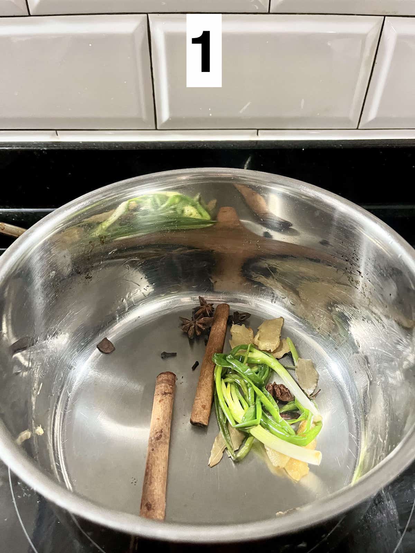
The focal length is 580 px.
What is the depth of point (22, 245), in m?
0.324
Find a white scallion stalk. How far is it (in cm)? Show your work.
Pixel: (271, 437)
Edges: (222, 391), (319, 464)
Apparent size = sqrt((319 - 222)^2 + (464 - 391)^2) = 121 px
True size ≈ 6.7 cm
Distance = focal length * true size / apparent size = 580 * 6.7 / 121 = 32.1 cm
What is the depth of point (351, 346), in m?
0.365
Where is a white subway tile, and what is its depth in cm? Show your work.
Pixel: (269, 72)
Edges: (154, 82), (372, 64)
Apparent size = sqrt((372 - 154)^2 + (82 - 64)^2) = 219 px
True size ≈ 13.4 cm
Distance = focal length * true size / apparent size = 580 * 13.4 / 219 = 35.5 cm
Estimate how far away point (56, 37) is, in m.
0.340
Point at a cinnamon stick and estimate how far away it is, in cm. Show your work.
Pixel: (157, 449)
Edges: (151, 517), (167, 372)
Apparent size = sqrt((167 - 151)^2 + (517 - 372)^2) = 146 px
True size ≈ 8.0 cm
Distance = focal length * true size / apparent size = 580 * 8.0 / 146 = 31.8 cm
